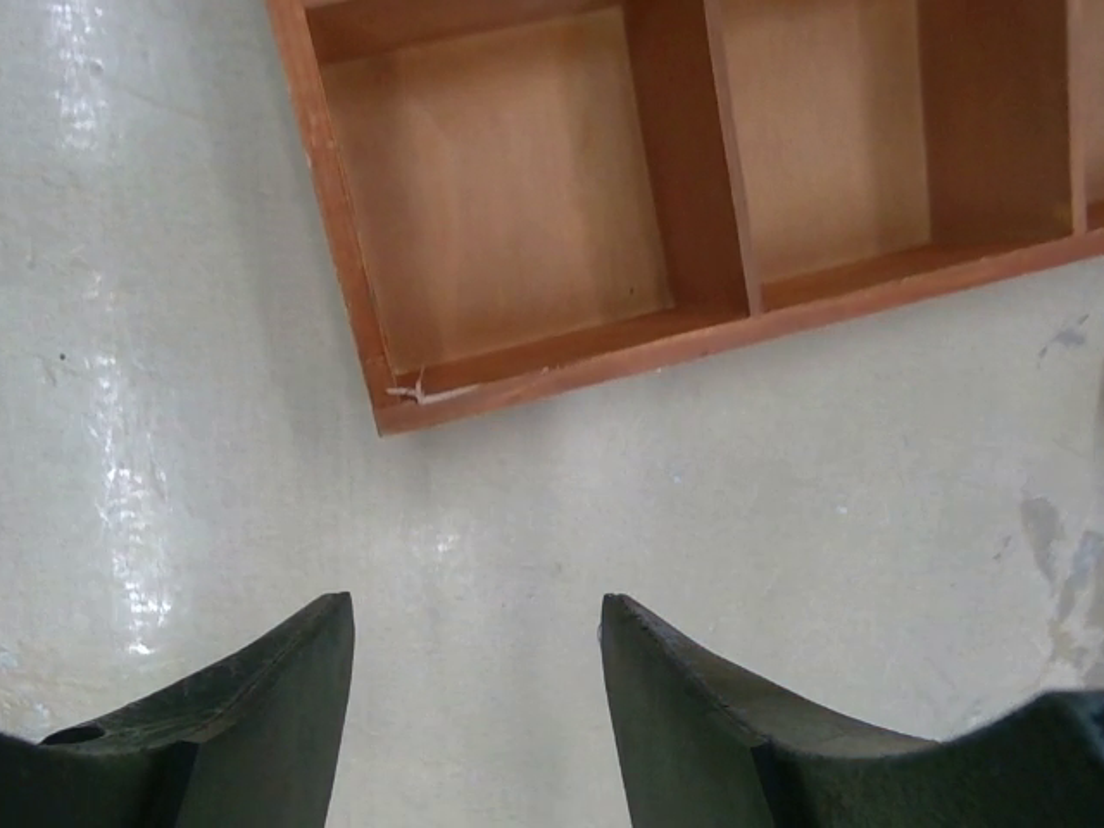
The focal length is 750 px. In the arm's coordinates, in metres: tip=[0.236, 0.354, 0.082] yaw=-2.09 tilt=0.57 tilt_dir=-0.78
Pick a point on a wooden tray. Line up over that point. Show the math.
Wooden tray: at (639, 181)
Where the gripper would land: (436, 502)
Error right in the image ≈ 0.057 m
Error up in the image ≈ 0.089 m
Image right, in the arm's axes = (cos(yaw), sin(yaw)) = (cos(-2.09), sin(-2.09)) = (-0.496, -0.868)
Image up, in the arm's axes = (-sin(yaw), cos(yaw)) = (0.868, -0.496)
Move = error right × image right + error up × image up = 0.057 × (-0.496, -0.868) + 0.089 × (0.868, -0.496) = (0.049, -0.094) m
Target = tip + move = (0.236, 0.354) + (0.049, -0.094) = (0.285, 0.260) m
Length of the move = √(0.049² + (-0.094)²) = 0.106 m
Lined up to begin with (within 0.02 m)? 0.106 ≥ 0.02, so no
